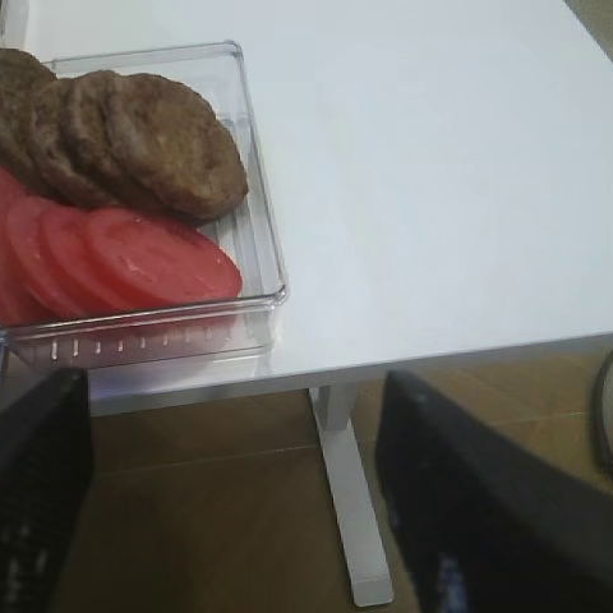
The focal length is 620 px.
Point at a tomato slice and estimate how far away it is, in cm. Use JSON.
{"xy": [158, 261], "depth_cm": 29.8}
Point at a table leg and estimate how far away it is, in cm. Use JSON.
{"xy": [365, 568], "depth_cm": 92.1}
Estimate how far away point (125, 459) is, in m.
1.07
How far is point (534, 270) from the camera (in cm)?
32.9
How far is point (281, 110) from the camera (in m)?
0.41
